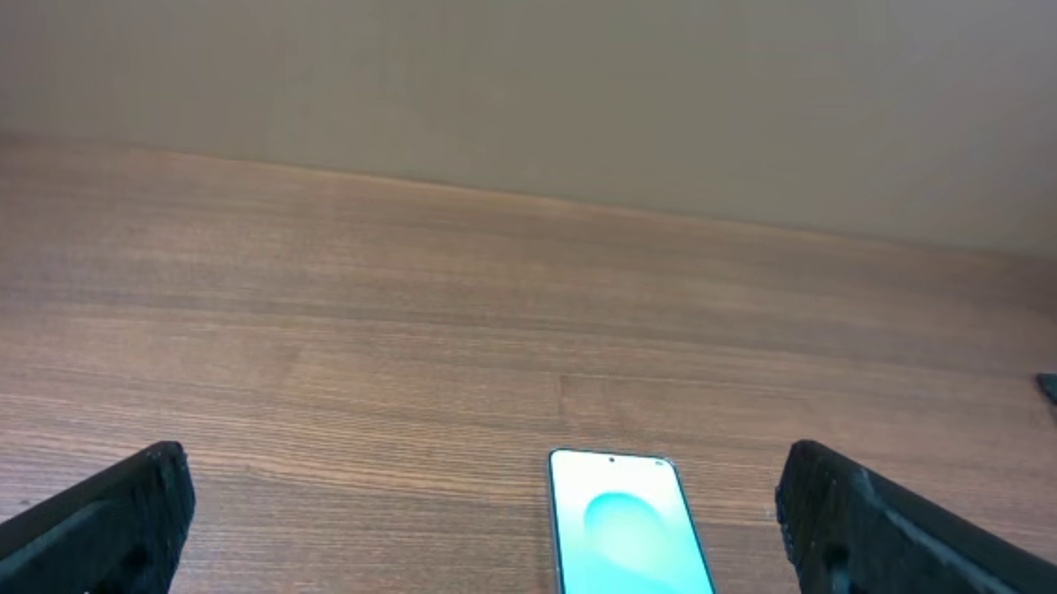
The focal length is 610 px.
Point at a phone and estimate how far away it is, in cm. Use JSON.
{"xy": [628, 546], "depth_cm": 27.7}
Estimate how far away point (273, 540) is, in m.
0.26
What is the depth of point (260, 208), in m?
0.52
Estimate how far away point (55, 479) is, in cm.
27.1
